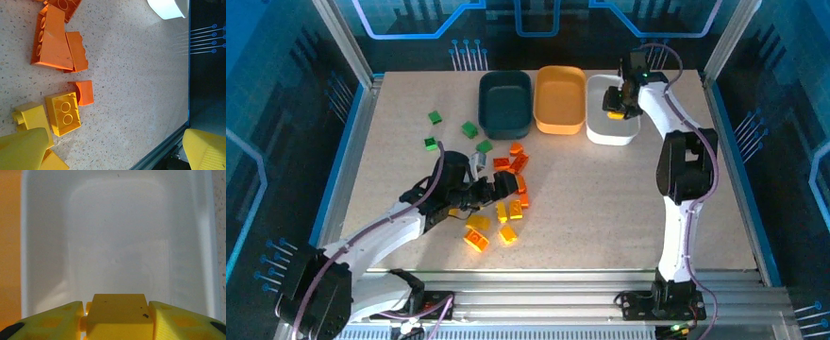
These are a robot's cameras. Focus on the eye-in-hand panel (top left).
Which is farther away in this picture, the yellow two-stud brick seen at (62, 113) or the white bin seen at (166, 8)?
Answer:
The white bin.
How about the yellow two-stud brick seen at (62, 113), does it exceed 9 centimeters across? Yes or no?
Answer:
No.
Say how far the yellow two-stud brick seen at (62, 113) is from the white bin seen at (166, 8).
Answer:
34.0 centimeters.
